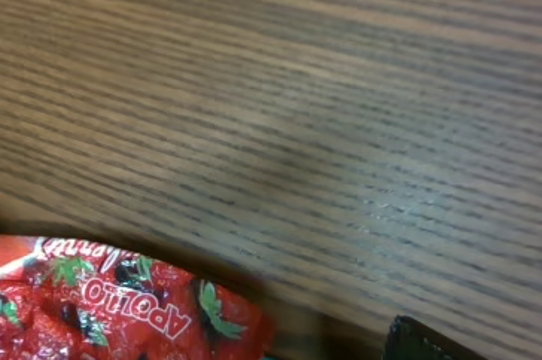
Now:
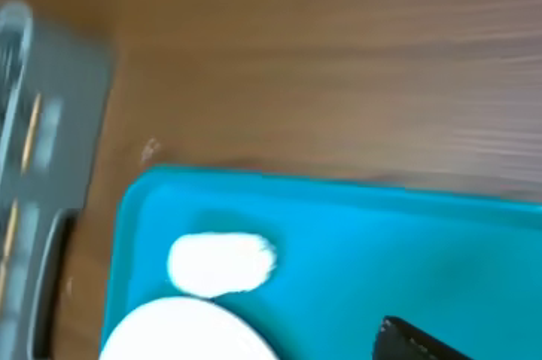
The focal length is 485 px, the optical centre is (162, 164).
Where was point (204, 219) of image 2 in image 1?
out of view
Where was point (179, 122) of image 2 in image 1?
out of view
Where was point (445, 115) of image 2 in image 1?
[482, 218]
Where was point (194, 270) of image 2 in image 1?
out of view
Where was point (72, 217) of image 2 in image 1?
out of view
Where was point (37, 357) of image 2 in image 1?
out of view
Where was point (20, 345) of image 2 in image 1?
out of view
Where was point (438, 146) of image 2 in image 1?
[455, 287]
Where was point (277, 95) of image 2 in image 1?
[123, 93]
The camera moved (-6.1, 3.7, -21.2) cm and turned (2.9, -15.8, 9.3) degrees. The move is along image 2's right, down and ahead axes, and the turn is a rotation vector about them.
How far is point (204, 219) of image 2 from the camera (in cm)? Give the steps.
Same point in image 1: out of view, so can't triangulate
Estimated depth ≈ 40.0 cm
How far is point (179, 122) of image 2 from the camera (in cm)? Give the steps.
Same point in image 1: out of view, so can't triangulate
Estimated depth ≈ 42.9 cm
